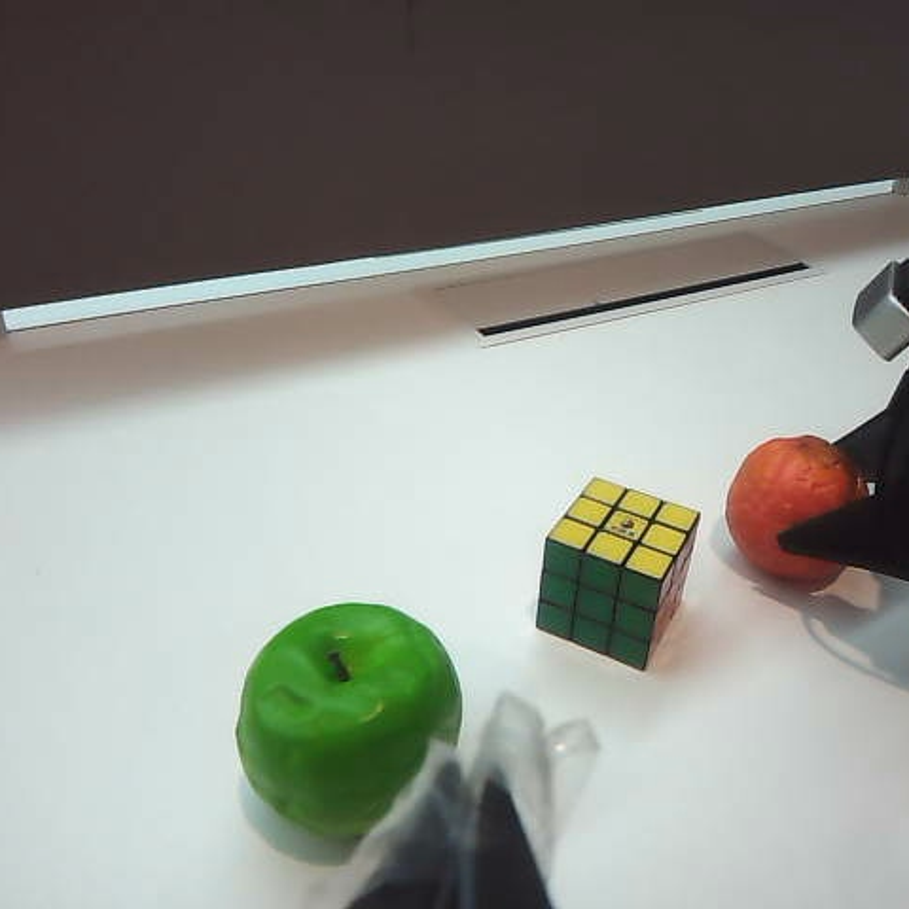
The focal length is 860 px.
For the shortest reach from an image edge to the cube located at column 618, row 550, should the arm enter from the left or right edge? right
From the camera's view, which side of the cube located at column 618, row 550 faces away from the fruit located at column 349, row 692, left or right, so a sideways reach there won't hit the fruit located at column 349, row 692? right
